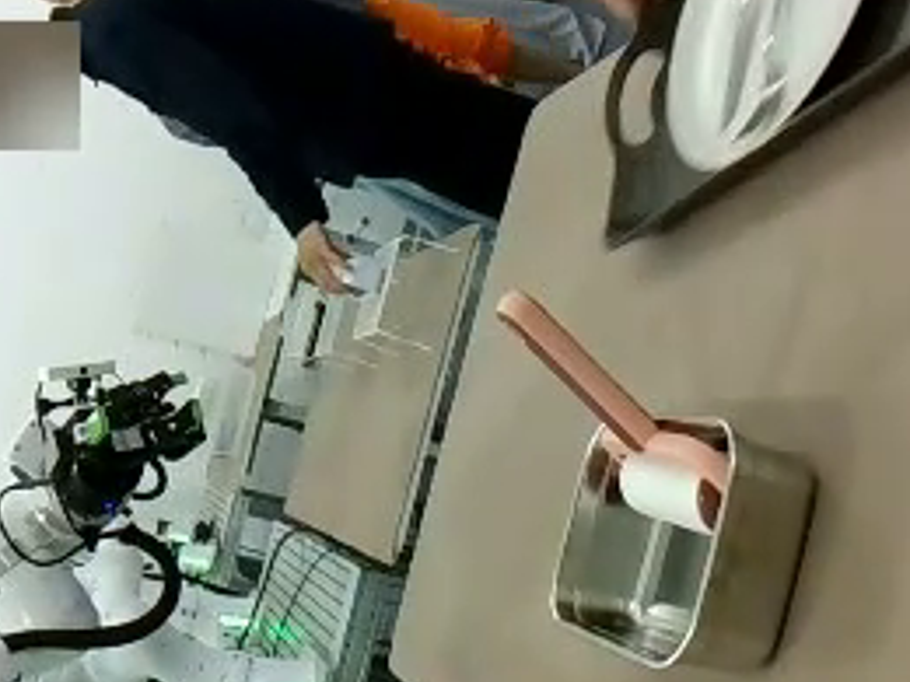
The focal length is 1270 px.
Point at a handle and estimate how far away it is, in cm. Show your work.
Pixel: (530, 323)
Edges: (504, 297), (650, 443)
Apparent size = sqrt((650 - 504)^2 + (443 - 297)^2) = 206 px
True size ≈ 11.0 cm
Distance = focal length * true size / apparent size = 1270 * 11.0 / 206 = 67.8 cm
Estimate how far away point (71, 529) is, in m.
1.184
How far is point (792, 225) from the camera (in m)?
0.711
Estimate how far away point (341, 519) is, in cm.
243.1
